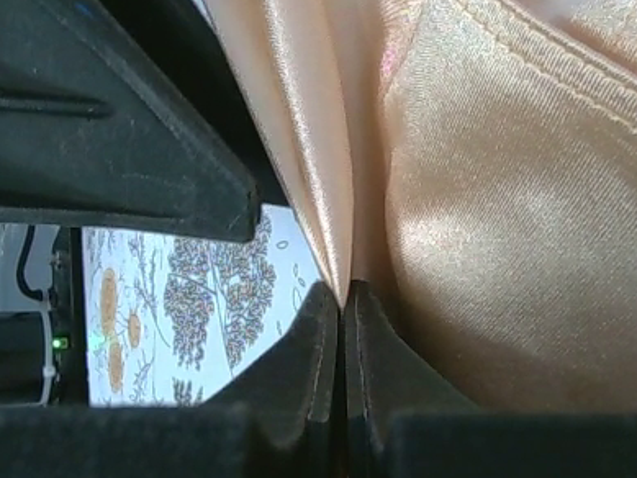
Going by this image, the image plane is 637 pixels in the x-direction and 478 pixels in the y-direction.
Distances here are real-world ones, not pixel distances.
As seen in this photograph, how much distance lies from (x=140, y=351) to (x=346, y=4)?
223 millimetres

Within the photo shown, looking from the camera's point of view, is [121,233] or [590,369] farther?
[121,233]

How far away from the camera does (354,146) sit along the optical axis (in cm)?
14.6

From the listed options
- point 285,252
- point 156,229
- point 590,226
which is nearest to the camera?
point 590,226

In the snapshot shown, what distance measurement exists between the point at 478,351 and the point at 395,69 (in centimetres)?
6.6

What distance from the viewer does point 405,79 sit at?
0.469 ft

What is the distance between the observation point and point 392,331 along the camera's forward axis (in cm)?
10.8

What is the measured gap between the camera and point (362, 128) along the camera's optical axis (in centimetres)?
14.8

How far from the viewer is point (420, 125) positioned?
0.138 metres

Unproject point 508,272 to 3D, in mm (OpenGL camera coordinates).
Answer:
(35, -6, -119)

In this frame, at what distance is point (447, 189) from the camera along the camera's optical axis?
0.430 ft

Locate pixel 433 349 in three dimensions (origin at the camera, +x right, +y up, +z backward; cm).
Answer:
(2.4, -2.3, -13.5)

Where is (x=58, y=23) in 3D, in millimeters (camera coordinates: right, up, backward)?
(-48, 40, -120)

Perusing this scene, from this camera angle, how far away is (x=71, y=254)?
46.3 centimetres

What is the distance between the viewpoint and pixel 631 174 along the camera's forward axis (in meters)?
0.098

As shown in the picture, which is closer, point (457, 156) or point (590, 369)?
point (590, 369)

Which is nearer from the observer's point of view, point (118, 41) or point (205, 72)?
point (118, 41)

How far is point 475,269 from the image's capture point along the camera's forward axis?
4.93 inches

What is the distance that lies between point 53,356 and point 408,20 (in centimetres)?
36.8

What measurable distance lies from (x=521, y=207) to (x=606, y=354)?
0.030m

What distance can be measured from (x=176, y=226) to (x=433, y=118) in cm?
5.7

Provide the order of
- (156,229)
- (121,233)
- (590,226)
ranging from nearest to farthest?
(590,226), (156,229), (121,233)

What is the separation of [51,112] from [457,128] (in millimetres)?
81
